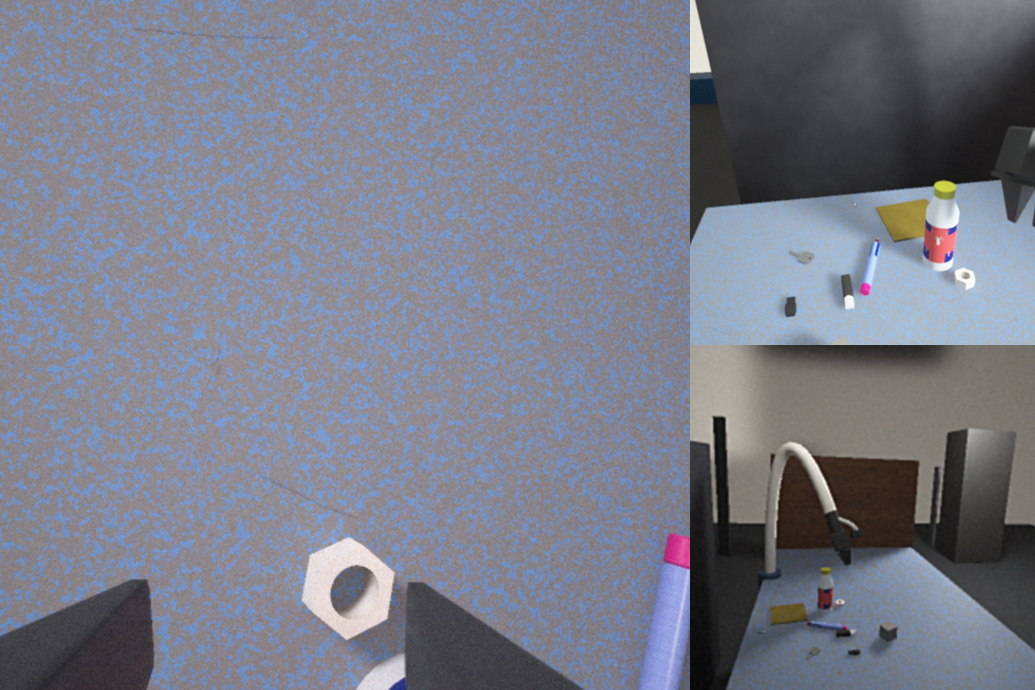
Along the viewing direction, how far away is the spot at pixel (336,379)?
225 millimetres.
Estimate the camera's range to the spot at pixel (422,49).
248 millimetres.
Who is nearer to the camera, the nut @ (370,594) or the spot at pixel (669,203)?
The nut @ (370,594).
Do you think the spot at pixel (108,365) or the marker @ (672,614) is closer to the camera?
The spot at pixel (108,365).
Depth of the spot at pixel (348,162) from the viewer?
233 millimetres.
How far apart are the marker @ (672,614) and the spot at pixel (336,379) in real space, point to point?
164 millimetres.
